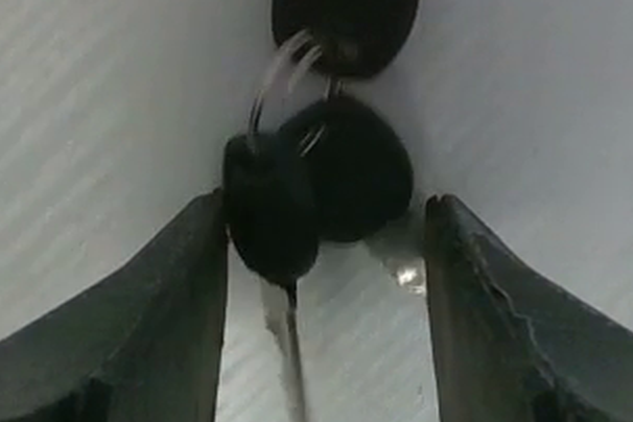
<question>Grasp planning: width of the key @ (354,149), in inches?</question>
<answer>0.6 inches</answer>
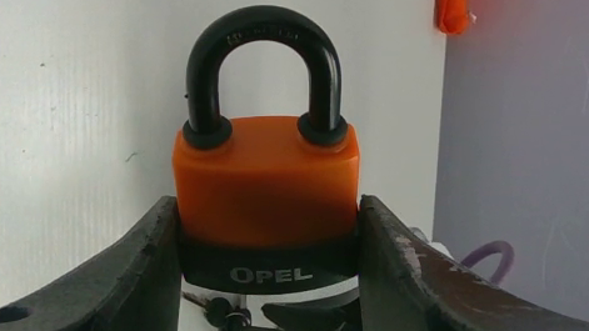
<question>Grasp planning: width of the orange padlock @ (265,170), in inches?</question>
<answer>1.6 inches</answer>
